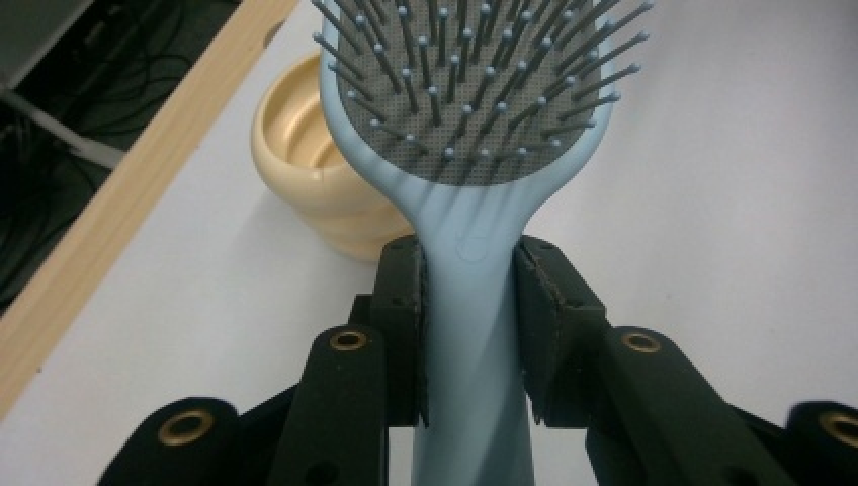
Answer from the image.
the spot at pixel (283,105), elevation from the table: 3 in
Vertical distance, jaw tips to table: 6 in
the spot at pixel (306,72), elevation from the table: 4 in
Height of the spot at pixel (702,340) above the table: 0 in
